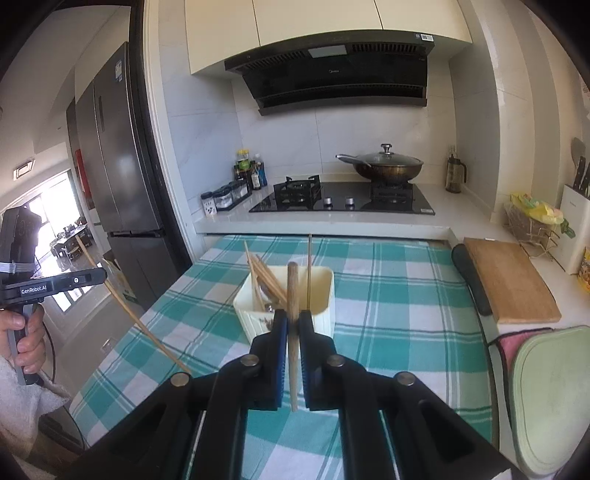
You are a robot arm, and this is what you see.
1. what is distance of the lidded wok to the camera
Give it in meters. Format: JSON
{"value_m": 0.756}
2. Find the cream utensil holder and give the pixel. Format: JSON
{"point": [325, 318]}
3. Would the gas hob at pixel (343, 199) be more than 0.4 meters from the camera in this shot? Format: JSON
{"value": true}
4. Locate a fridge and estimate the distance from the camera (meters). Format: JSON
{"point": [118, 155], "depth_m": 0.840}
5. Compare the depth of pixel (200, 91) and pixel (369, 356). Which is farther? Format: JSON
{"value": "pixel (200, 91)"}
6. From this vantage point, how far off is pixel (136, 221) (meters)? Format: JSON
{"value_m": 1.044}
